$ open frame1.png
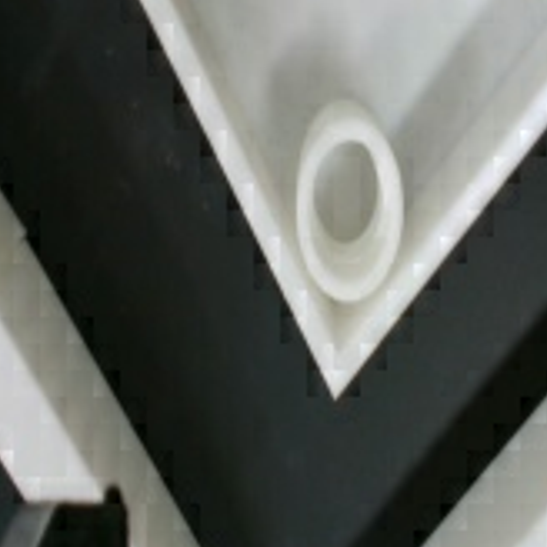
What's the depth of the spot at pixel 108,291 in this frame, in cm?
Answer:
19.8 cm
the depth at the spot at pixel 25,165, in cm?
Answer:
19.1 cm
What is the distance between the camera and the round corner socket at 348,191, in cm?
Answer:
18.5 cm
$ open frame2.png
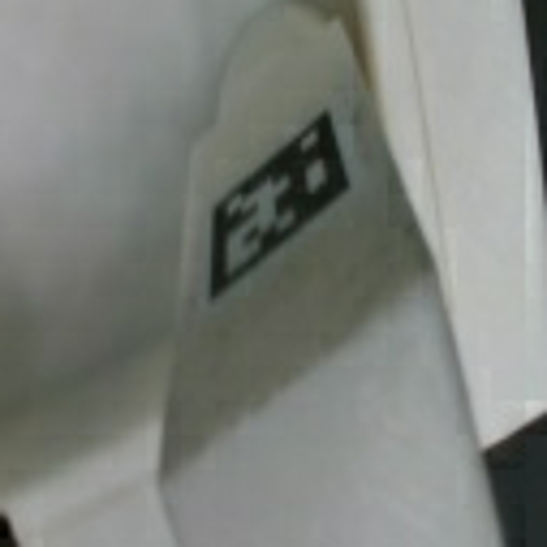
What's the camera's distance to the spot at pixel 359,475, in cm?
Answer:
7.1 cm
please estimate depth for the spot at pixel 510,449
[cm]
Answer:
18.0 cm
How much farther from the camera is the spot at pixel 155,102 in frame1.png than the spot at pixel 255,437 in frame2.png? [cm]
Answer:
11.6 cm
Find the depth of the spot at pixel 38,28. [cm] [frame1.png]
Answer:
18.2 cm
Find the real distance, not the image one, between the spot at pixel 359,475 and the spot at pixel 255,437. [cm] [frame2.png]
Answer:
1.1 cm
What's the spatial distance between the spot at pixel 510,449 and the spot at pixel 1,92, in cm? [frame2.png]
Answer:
13.4 cm
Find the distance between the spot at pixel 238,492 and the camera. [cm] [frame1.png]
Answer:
21.1 cm
